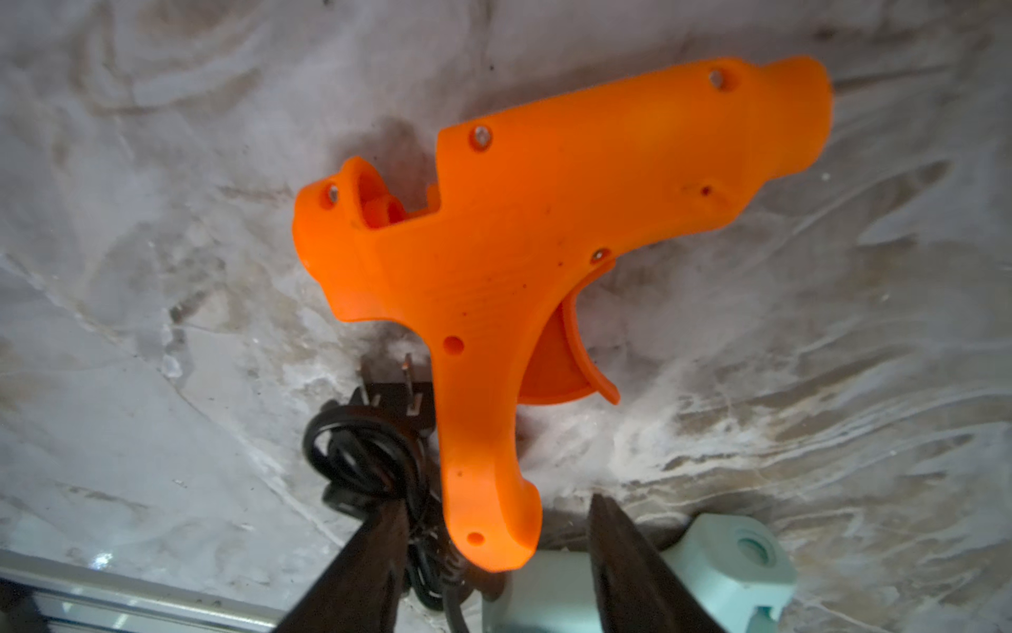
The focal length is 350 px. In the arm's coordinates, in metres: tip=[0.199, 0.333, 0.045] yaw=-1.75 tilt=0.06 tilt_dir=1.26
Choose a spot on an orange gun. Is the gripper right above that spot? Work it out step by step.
Orange gun: at (595, 172)
Going straight down, the gripper lands at: (500, 516)
Offset right in the image ≈ 0.016 m
Offset up in the image ≈ 0.080 m
Image right, in the arm's axes = (cos(yaw), sin(yaw)) = (cos(-1.75), sin(-1.75)) = (-0.178, -0.984)
Image up, in the arm's axes = (-sin(yaw), cos(yaw)) = (0.984, -0.178)
Move = offset right × image right + offset up × image up = 0.016 × (-0.178, -0.984) + 0.080 × (0.984, -0.178) = (0.076, -0.030) m
New position = tip + move = (0.199, 0.333) + (0.076, -0.030) = (0.275, 0.303) m
Length of the move = √(0.076² + (-0.030)²) = 0.082 m
Lined up (within 0.02 m)? 0.082 ≥ 0.02, so no
